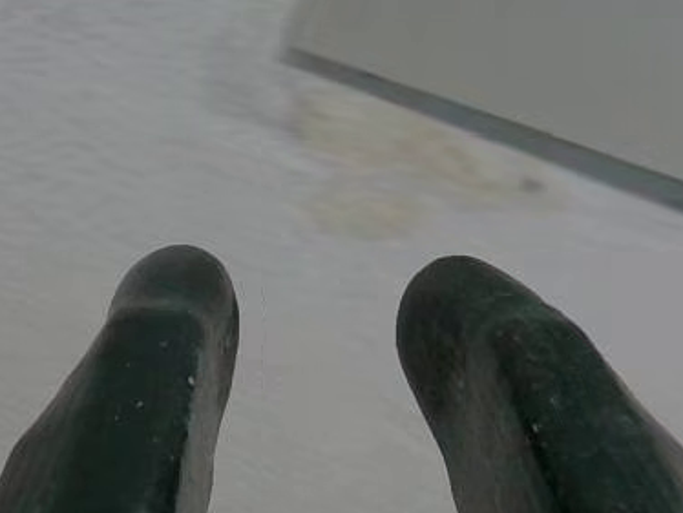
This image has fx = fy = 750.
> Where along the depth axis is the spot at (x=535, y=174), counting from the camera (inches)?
Estimated at 9.7 inches.
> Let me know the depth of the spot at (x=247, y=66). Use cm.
Approximately 21.3 centimetres.
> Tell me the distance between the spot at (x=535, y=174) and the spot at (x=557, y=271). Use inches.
Somewhere around 1.6 inches.
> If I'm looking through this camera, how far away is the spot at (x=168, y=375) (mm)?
I'd estimate 67 millimetres.
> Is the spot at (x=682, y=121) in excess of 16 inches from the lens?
no
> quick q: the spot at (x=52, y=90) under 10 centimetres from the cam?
no
